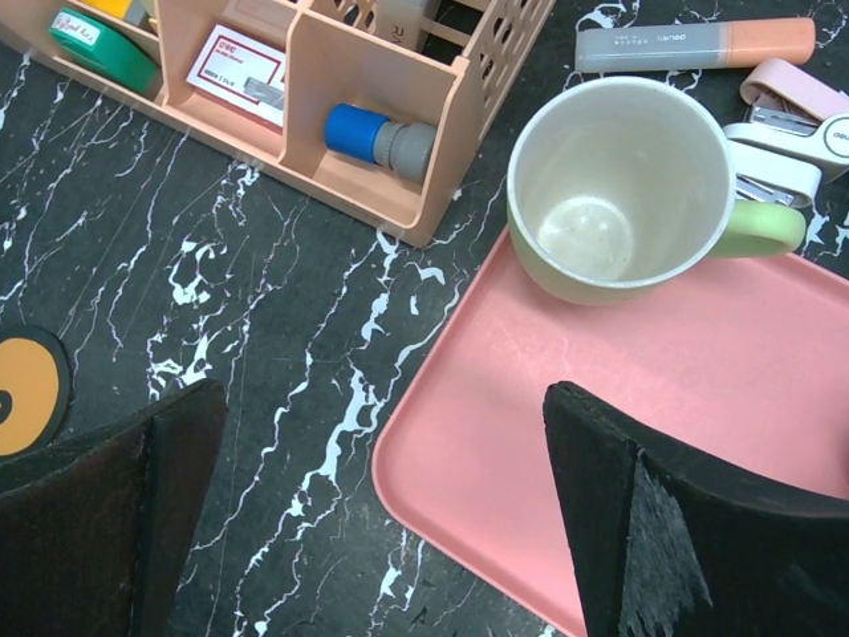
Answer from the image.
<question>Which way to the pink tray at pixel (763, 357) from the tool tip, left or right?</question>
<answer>Right, judging by the image.</answer>
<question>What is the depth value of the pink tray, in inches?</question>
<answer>Looks like 11.4 inches.</answer>
